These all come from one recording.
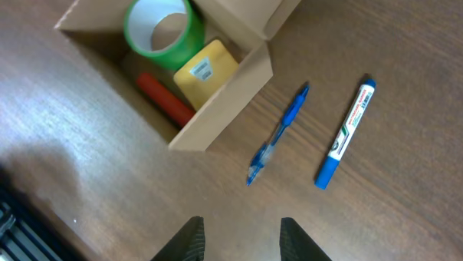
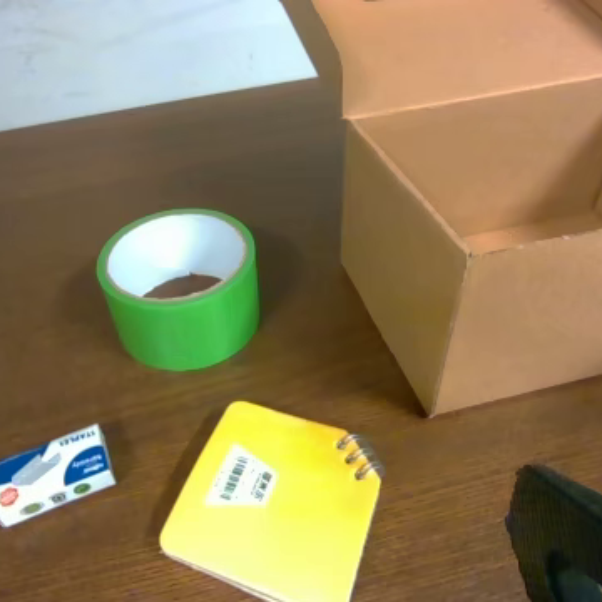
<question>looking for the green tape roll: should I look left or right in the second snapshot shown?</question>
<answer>left</answer>
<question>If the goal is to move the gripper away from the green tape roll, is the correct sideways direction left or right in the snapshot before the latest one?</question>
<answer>right</answer>
